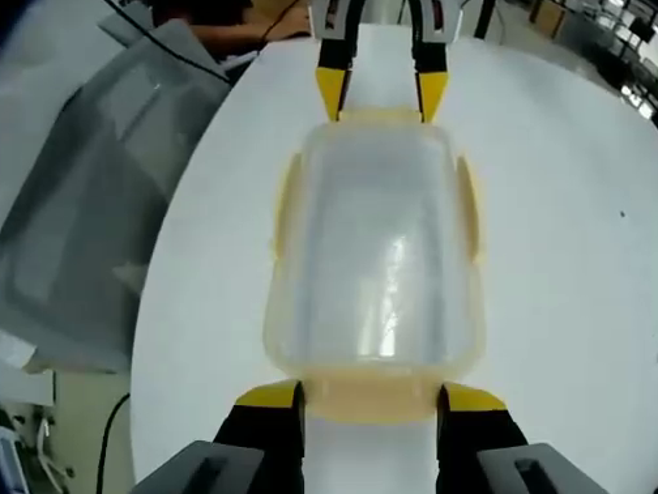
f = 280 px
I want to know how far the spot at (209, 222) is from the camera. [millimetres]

Around 259 millimetres.

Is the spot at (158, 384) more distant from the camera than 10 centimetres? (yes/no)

Yes

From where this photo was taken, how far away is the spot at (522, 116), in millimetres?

298 millimetres, roughly.

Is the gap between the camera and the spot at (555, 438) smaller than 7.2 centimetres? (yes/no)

No

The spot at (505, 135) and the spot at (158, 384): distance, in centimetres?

Roughly 47.3 centimetres.

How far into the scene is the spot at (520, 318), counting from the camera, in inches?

I'd estimate 7.3 inches.

